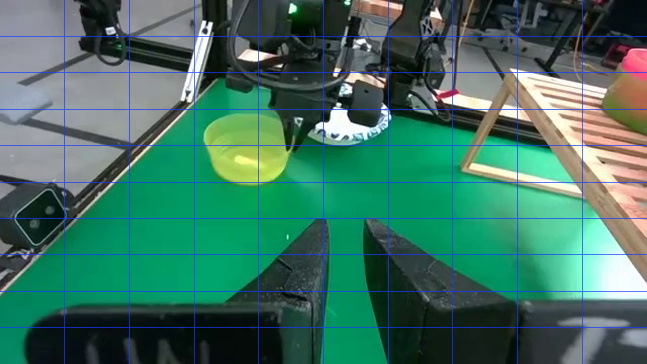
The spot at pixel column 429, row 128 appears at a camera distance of 63.6 cm.
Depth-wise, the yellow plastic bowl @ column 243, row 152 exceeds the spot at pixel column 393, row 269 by 40.6 cm.
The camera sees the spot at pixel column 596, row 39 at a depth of 412.8 cm.
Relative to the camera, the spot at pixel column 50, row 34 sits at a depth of 297.4 cm.
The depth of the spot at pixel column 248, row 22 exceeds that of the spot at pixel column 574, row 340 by 25.8 cm.
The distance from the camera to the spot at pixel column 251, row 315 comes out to 3.4 cm.
